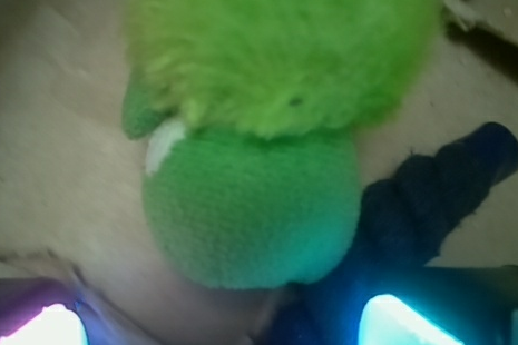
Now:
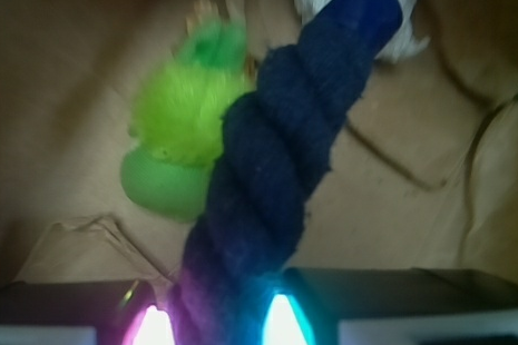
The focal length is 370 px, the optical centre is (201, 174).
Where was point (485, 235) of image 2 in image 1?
out of view
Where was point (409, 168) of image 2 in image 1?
out of view
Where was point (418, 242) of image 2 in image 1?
out of view
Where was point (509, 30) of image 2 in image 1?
out of view
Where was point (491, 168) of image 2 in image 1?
out of view
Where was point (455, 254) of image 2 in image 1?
out of view
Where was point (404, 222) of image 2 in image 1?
out of view
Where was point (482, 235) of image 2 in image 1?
out of view
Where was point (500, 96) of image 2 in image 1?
out of view
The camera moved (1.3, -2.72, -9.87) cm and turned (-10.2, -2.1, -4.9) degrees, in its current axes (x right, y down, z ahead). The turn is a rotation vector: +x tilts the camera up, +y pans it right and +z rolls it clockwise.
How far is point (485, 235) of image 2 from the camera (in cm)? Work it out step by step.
Same point in image 1: out of view, so can't triangulate
Estimated depth ≈ 16.4 cm
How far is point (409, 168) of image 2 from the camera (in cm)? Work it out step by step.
Same point in image 1: out of view, so can't triangulate
Estimated depth ≈ 17.2 cm
